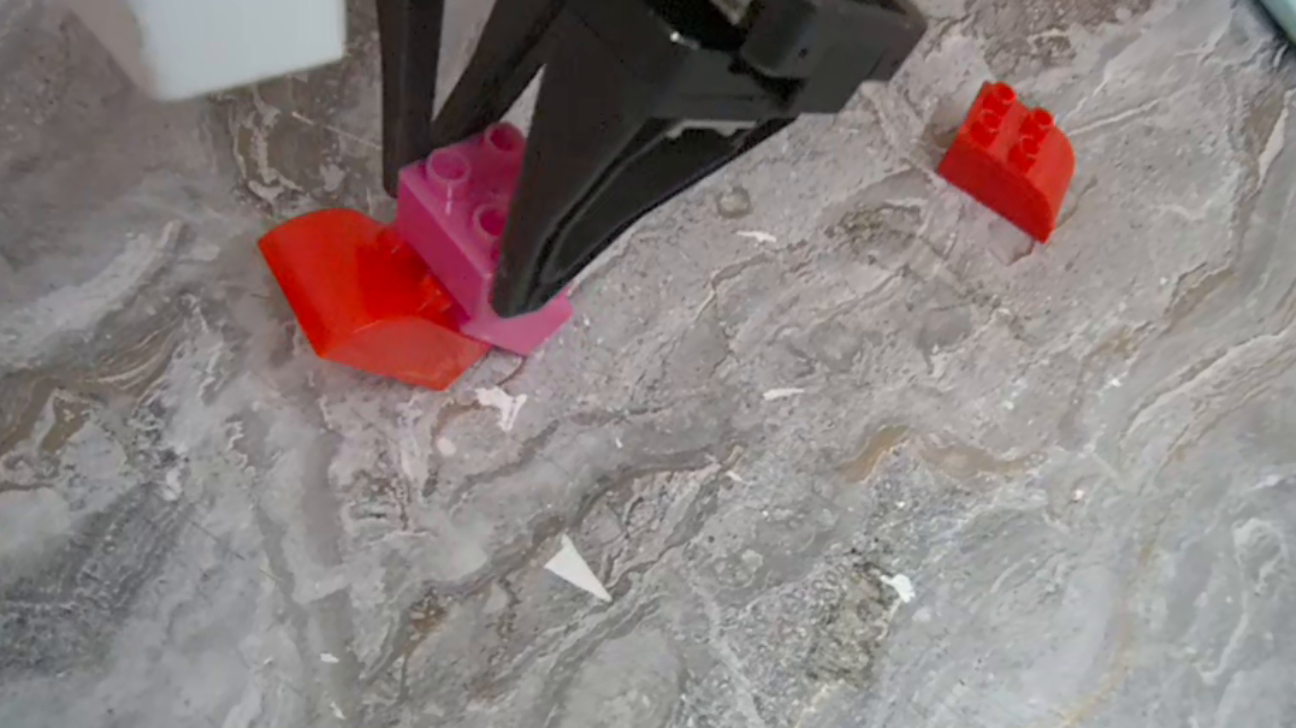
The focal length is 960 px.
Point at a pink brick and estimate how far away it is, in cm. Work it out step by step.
Location: (459, 184)
Opposite edges: (449, 147), (506, 350)
Apparent span = √((506 − 449)² + (350 − 147)²) = 211 px
Actual span ≈ 5.0 cm
Depth = focal length × actual span ÷ apparent span = 960 × 5.0 ÷ 211 = 22.7 cm
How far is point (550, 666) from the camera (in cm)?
23.6
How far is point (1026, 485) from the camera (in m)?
0.302
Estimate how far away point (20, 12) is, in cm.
26.2
